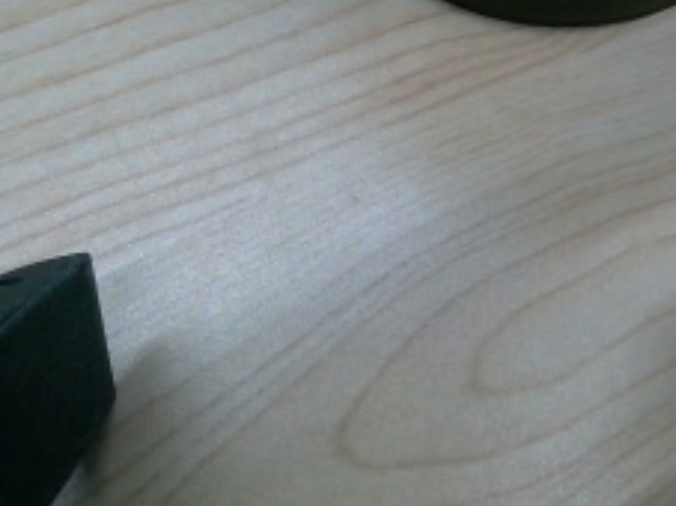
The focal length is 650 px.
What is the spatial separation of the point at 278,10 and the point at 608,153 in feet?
0.220

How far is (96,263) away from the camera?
10.6cm

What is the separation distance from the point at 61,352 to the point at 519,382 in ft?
0.202

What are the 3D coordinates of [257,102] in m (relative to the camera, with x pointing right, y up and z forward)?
(-0.014, 0.026, 0.118)

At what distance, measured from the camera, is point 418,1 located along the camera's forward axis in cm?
12.6

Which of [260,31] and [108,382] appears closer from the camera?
[108,382]

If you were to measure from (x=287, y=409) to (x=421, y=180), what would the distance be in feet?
0.144

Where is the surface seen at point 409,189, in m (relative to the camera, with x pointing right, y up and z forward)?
(0.012, 0.011, 0.109)

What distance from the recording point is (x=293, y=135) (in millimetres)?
114

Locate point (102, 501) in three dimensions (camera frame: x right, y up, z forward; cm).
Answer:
(-3.2, -3.4, 8.9)

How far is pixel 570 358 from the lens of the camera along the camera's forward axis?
9.5cm

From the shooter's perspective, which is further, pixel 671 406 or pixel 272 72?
pixel 272 72

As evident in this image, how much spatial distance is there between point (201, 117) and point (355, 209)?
0.033 meters

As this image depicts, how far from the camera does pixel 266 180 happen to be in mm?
111

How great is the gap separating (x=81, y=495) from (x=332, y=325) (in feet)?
0.139

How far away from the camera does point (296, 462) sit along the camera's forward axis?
9.0cm

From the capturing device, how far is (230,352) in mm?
98

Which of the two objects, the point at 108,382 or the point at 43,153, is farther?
the point at 43,153

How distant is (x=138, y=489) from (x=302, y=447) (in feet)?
0.076

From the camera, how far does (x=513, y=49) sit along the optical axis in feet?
0.395

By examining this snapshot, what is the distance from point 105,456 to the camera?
0.092m
